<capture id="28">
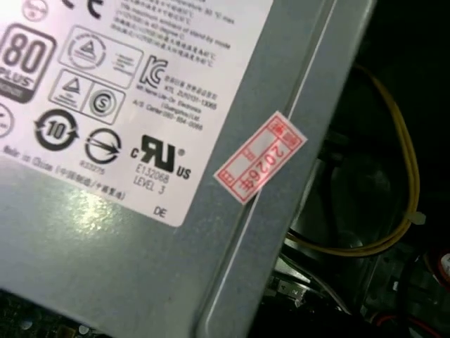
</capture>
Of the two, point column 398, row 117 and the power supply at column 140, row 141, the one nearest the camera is the power supply at column 140, row 141.
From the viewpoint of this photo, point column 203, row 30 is 1.8 in away.
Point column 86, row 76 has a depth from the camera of 1.8 in.
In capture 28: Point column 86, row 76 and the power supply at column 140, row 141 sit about 0.6 in from each other.
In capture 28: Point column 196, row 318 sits 1.7 in from the camera.
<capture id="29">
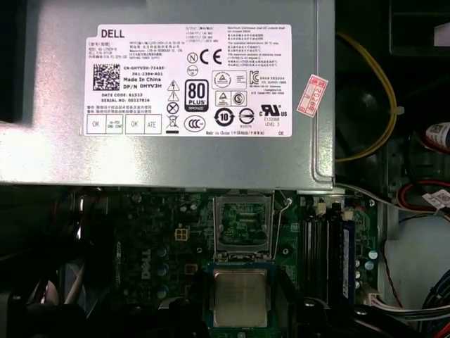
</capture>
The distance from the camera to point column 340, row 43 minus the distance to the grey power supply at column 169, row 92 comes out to 3.1 in.
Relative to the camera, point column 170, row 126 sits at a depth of 4.1 in.
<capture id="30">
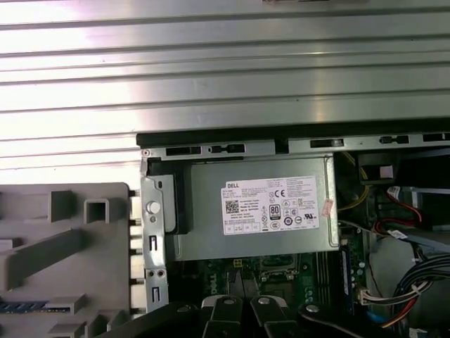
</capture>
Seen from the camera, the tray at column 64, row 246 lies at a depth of 13.0 in.
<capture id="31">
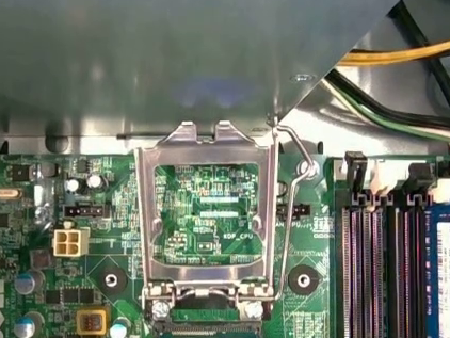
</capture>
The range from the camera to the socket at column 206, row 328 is 6.1 in.
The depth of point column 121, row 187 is 6.5 in.
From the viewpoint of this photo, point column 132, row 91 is 4.4 in away.
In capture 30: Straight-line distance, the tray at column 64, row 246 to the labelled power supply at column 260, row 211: 9.9 in.
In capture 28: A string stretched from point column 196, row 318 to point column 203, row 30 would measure 1.9 in.
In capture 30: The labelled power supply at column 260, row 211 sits 8.8 in from the camera.
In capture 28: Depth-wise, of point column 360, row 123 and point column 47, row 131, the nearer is point column 47, row 131.
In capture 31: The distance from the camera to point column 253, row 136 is 7.0 in.
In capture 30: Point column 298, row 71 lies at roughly 15.4 in from the camera.
